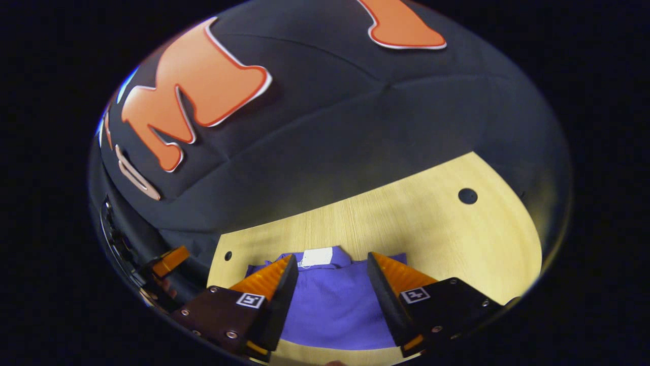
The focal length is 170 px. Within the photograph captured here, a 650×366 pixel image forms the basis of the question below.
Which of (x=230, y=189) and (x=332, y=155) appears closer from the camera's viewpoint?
(x=332, y=155)

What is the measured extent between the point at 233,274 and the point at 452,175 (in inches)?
30.80

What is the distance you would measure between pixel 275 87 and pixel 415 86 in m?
0.22

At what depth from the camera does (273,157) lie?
0.970 feet

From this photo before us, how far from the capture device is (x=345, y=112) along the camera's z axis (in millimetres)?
230

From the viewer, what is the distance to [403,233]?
0.32m

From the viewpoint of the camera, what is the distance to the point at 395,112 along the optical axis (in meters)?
0.23

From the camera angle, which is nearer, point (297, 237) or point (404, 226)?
point (404, 226)

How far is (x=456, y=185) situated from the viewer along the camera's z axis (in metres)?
0.33

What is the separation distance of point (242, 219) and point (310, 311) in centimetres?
40.0

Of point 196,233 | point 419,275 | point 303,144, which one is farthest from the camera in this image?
point 196,233

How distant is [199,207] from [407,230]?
0.61 meters

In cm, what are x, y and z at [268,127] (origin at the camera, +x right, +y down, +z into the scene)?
(-9.3, -11.2, 23.7)

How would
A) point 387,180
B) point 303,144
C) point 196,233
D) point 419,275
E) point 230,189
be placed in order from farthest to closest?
point 196,233, point 387,180, point 230,189, point 303,144, point 419,275

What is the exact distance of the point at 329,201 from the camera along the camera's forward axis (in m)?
0.47

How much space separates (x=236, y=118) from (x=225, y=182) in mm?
196

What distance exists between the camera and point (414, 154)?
0.33m

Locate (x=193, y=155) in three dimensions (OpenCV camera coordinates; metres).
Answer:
(-0.273, -0.077, 0.249)

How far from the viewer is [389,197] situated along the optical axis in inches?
16.09

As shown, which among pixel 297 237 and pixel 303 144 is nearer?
pixel 303 144

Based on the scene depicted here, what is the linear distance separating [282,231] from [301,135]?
0.37 m

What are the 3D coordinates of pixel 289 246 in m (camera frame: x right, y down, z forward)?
(-0.106, 0.192, 0.441)

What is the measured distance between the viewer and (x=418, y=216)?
1.078ft
